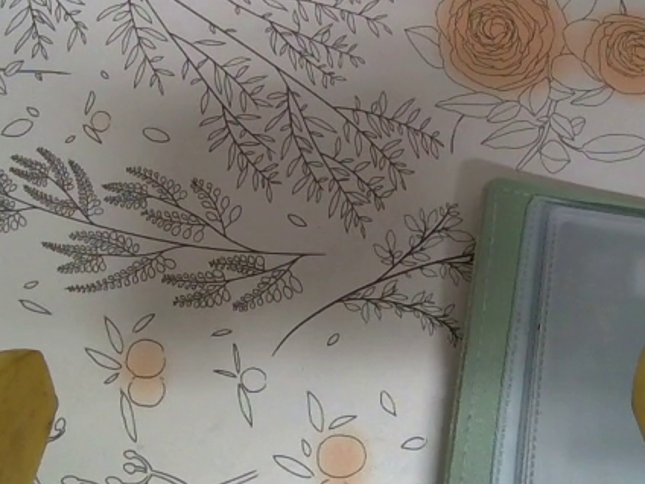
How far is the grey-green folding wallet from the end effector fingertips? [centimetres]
10.1
